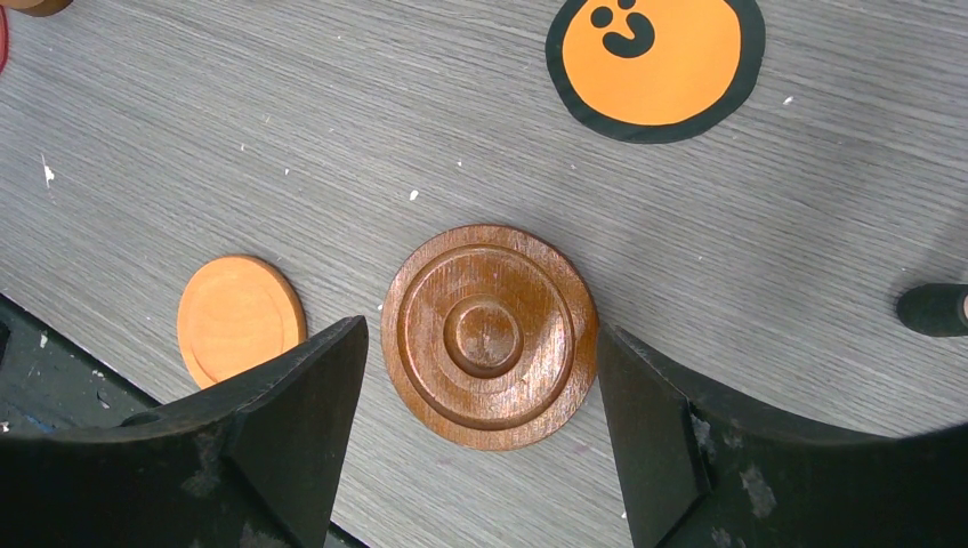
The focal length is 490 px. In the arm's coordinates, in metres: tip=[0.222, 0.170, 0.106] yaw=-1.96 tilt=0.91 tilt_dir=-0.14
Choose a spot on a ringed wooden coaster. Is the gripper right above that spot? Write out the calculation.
Ringed wooden coaster: at (489, 307)
Spot straight below the gripper: (536, 311)
Offset right in the image ≈ -0.023 m
Offset up in the image ≈ 0.001 m
Image right, in the arm's axes = (cos(yaw), sin(yaw)) = (cos(-1.96), sin(-1.96)) = (-0.379, -0.925)
Image up, in the arm's axes = (-sin(yaw), cos(yaw)) = (0.925, -0.379)
Move = offset right · image right + offset up · image up = -0.023 · (-0.379, -0.925) + 0.001 · (0.925, -0.379) = (0.010, 0.021) m
Target = tip + move = (0.222, 0.170) + (0.010, 0.021) = (0.232, 0.191) m
Distance to move = √(0.010² + 0.021²) = 0.023 m
Lined up (within 0.02 m)? 0.023 ≥ 0.02, so no
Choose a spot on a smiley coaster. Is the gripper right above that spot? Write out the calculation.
Smiley coaster: at (653, 59)
Spot straight below the gripper: (536, 311)
Offset right in the image ≈ 0.051 m
Offset up in the image ≈ 0.112 m
Image right, in the arm's axes = (cos(yaw), sin(yaw)) = (cos(-1.96), sin(-1.96)) = (-0.379, -0.925)
Image up, in the arm's axes = (-sin(yaw), cos(yaw)) = (0.925, -0.379)
Move = offset right · image right + offset up · image up = 0.051 · (-0.379, -0.925) + 0.112 · (0.925, -0.379) = (0.084, -0.090) m
Target = tip + move = (0.222, 0.170) + (0.084, -0.090) = (0.306, 0.080) m
Distance to move = √(0.084² + (-0.090)²) = 0.123 m
Lined up (within 0.02 m)? 0.123 ≥ 0.02, so no
